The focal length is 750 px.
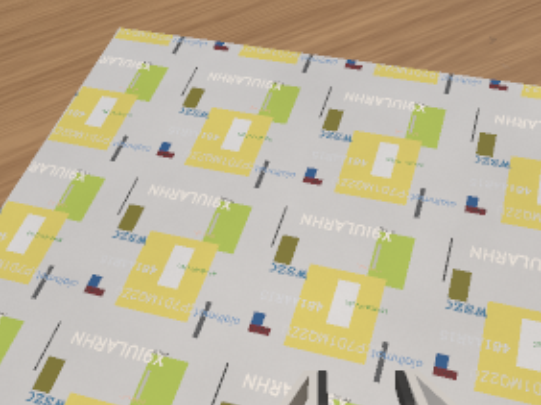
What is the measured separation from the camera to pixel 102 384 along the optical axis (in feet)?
0.72

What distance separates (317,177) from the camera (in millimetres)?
247

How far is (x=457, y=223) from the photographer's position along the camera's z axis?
229 mm

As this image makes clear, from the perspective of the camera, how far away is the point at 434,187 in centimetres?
23.8

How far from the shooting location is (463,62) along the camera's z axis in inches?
10.50

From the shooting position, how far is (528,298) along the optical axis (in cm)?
21.2

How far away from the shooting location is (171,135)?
267 mm

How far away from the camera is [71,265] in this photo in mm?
242

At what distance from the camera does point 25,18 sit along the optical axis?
316mm
